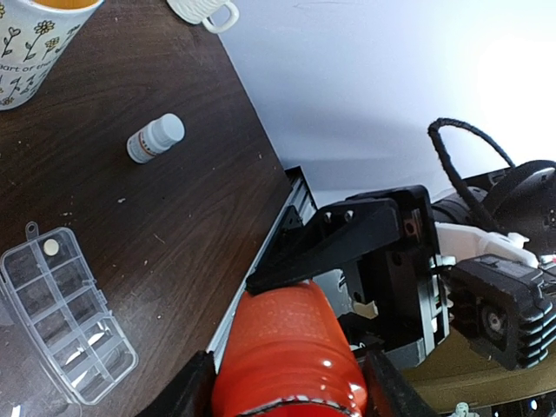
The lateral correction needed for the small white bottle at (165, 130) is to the left.
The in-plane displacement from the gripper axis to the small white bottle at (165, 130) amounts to 11.3 centimeters to the left and 5.8 centimeters up.
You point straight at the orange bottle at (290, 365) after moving 0.0 centimeters to the right and 2.0 centimeters up.
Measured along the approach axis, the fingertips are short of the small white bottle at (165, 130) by 19.1 centimeters.
